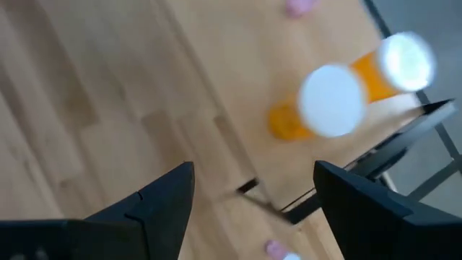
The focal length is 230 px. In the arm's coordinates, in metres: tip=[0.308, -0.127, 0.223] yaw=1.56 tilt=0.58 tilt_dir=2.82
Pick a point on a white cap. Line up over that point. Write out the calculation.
White cap: pixel (333, 102)
Where the gripper would land: (209, 173)
Offset right in the picture ≈ 0.056 m
Offset up in the picture ≈ 0.043 m
Picture right, in the arm's axes = (cos(yaw), sin(yaw)) = (cos(1.56), sin(1.56)) = (0.011, 1.000)
Picture up, in the arm's axes = (-sin(yaw), cos(yaw)) = (-1.000, 0.011)
Move = offset right × picture right + offset up × picture up = 0.056 × (0.011, 1.000) + 0.043 × (-1.000, 0.011) = (-0.042, 0.056) m
Target = tip + move = (0.308, -0.127) + (-0.042, 0.056) = (0.266, -0.071) m
Distance to move = √((-0.042)² + 0.056²) = 0.070 m
Lined up to begin with (within 0.02 m)? 0.070 ≥ 0.02, so no
